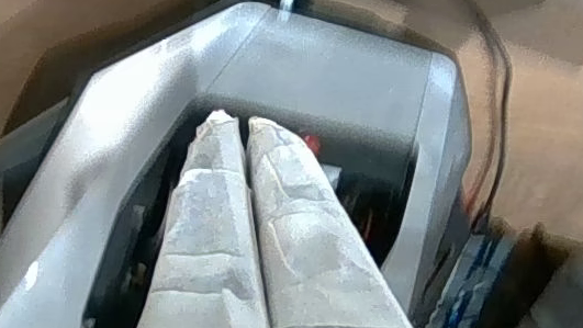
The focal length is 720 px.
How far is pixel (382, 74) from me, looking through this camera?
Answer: 28 in
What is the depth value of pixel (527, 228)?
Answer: 52 in
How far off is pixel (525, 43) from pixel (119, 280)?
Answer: 27 in
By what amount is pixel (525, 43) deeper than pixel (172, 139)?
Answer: 17 in
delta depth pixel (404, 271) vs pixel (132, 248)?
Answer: 6 in
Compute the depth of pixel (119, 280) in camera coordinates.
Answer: 29 in
